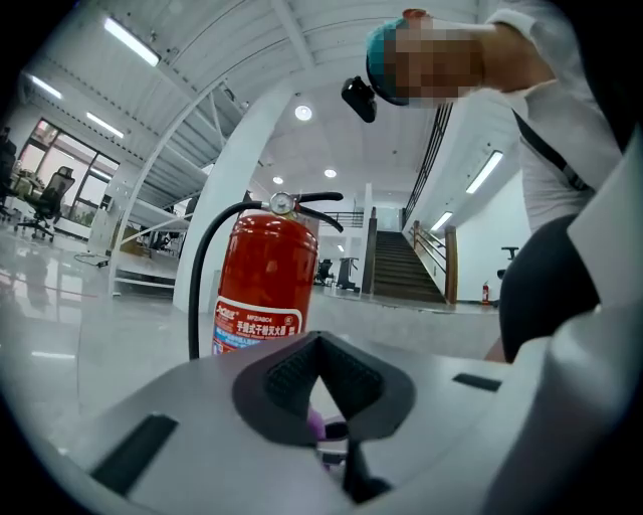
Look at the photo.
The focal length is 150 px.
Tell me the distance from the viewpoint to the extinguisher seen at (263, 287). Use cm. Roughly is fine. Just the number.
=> 15
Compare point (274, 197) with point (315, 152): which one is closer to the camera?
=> point (274, 197)
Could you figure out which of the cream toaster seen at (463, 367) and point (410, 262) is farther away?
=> not in frame
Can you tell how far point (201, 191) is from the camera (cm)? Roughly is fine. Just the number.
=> 123
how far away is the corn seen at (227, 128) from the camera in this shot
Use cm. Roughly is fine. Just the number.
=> not in frame
